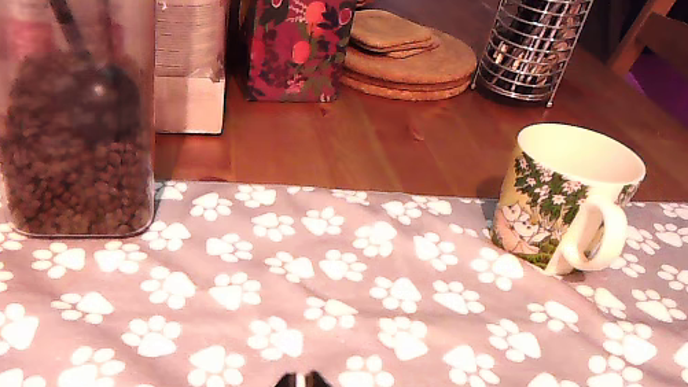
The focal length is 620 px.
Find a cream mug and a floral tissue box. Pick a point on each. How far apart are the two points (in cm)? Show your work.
Cream mug: pixel (559, 199), depth ≈ 40.2 cm
Floral tissue box: pixel (298, 29), depth ≈ 57.5 cm
Offset across the image ≈ 23.7 cm
Depth offset = 57.5 - 40.2 = 17.3 cm
Total distance = sqrt(offset across the image^2 + depth offset^2) = sqrt(23.7^2 + 17.3^2) = 29.3 cm
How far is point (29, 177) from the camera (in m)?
0.37
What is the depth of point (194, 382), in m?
0.33
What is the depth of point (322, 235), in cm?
44.2
